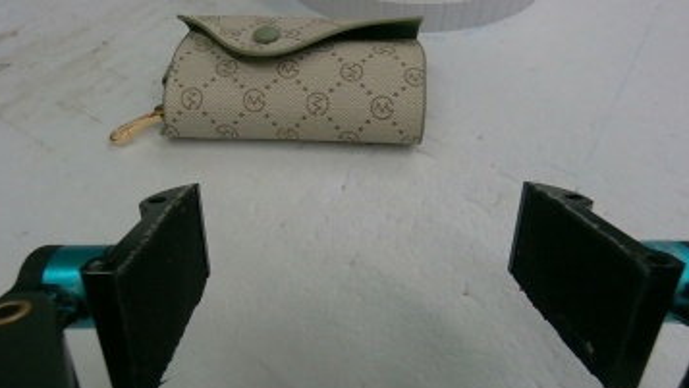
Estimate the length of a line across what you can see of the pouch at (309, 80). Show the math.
Real size: about 10.0 cm
Opposite edges: (165, 80), (425, 80)
Apparent size = 425 - 165 = 260 px
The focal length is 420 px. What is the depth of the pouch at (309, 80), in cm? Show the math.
Distance from the camera = focal length * real size / apparent size = 420 * 10.0 / 260 = 16.2 cm
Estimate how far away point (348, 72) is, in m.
0.158
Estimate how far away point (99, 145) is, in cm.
17.5
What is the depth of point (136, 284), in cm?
7.3
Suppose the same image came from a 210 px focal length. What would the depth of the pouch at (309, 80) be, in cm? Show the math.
Distance from the camera = focal length * real size / apparent size = 210 * 10.0 / 260 = 8.1 cm
